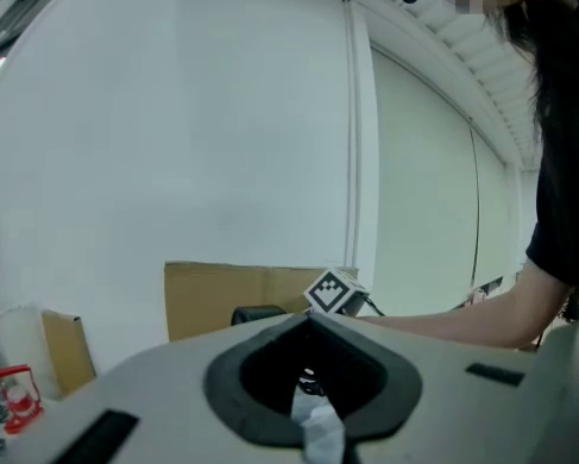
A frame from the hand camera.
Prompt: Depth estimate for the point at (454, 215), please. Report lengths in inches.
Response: approx. 44.2in

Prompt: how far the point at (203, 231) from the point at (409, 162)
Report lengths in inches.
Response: approx. 46.2in

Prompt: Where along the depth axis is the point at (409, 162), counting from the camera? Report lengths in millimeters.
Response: approx. 939mm

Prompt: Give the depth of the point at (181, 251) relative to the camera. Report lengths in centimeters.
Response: approx. 47.1cm

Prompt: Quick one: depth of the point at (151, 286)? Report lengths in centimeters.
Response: approx. 44.7cm

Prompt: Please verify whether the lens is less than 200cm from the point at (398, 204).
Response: yes

